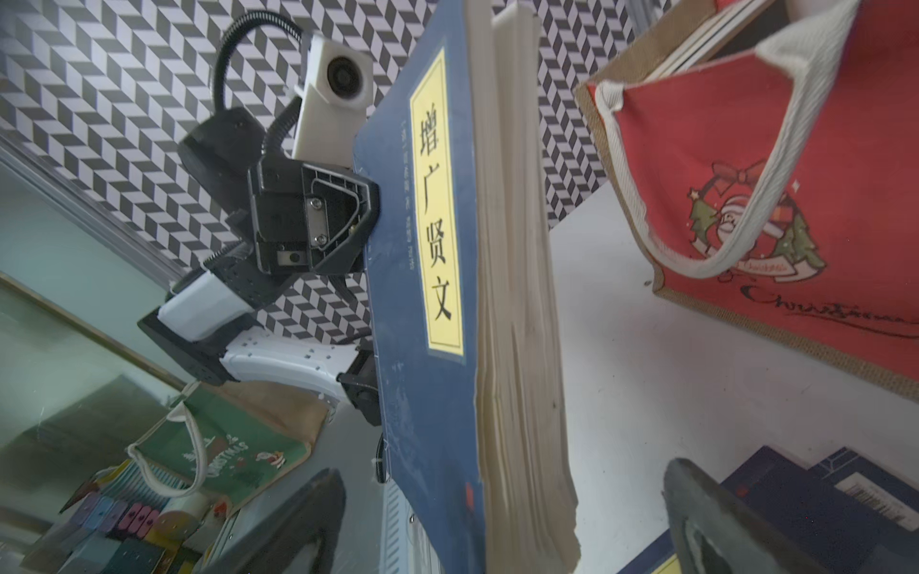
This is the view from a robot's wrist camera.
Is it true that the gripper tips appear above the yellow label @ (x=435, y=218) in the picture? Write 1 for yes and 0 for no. 0
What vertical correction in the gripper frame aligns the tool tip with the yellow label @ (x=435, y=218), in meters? up by 0.061 m
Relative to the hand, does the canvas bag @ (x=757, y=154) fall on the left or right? right
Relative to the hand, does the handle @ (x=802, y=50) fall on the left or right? right
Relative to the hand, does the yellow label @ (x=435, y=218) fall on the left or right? left
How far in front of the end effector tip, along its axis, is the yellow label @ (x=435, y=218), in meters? 0.048 m
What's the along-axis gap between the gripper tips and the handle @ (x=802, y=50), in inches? 4.2 in
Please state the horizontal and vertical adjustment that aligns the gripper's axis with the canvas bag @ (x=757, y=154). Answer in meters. right by 0.161 m; up by 0.075 m
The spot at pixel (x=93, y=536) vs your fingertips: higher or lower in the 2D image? lower
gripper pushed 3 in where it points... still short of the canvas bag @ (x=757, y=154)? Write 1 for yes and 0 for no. 1
